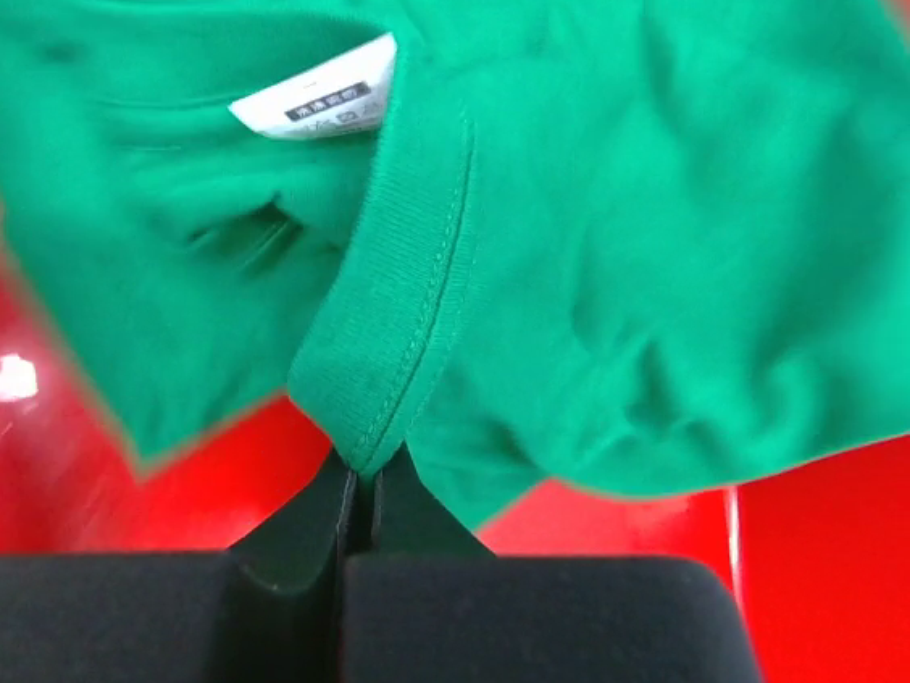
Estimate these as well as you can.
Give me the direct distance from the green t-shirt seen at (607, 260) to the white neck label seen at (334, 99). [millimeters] 104 mm
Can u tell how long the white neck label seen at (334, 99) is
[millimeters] 40 mm
